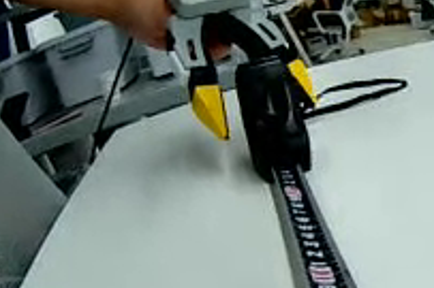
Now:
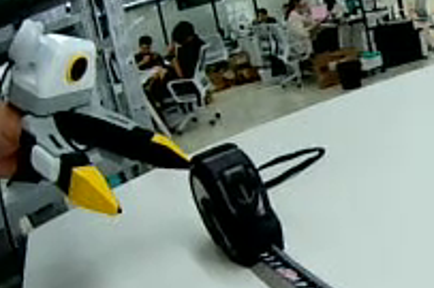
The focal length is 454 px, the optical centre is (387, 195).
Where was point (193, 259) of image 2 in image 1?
[229, 167]
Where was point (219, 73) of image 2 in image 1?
[369, 10]
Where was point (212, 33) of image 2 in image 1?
out of view
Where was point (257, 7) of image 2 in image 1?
out of view
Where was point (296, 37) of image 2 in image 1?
out of view
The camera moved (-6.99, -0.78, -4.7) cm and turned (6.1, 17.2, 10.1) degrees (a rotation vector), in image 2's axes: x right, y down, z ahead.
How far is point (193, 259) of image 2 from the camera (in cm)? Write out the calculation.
In image 1: (229, 167)
Lens distortion: too large to triangulate
Estimated depth ≈ 35.6 cm
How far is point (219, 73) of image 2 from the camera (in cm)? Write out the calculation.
In image 1: (369, 10)
Lens distortion: too large to triangulate
Estimated depth ≈ 535.3 cm
